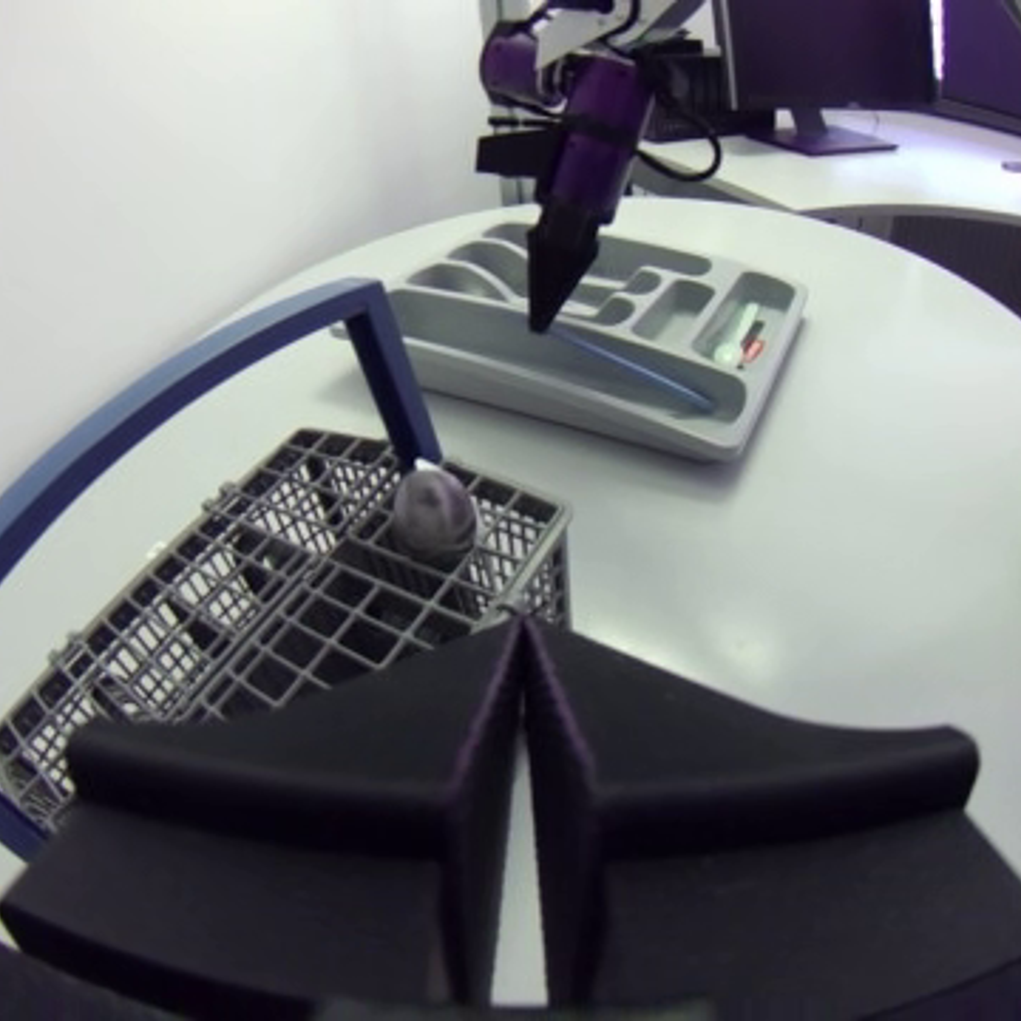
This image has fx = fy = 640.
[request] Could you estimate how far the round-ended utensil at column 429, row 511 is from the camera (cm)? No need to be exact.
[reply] About 22 cm.
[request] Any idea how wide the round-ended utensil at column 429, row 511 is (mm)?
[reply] About 34 mm.
